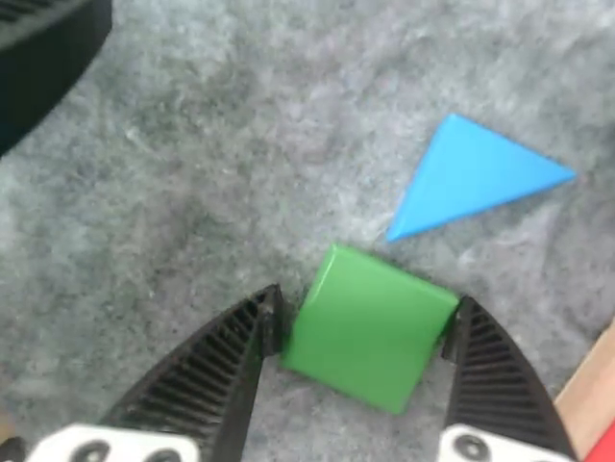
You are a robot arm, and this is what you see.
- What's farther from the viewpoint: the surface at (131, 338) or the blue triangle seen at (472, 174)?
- the surface at (131, 338)
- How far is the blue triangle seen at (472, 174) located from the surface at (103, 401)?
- approximately 128 millimeters
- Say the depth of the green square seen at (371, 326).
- approximately 118 millimeters
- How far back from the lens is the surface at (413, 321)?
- approximately 116 millimeters
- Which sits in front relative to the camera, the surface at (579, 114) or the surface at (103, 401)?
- the surface at (579, 114)
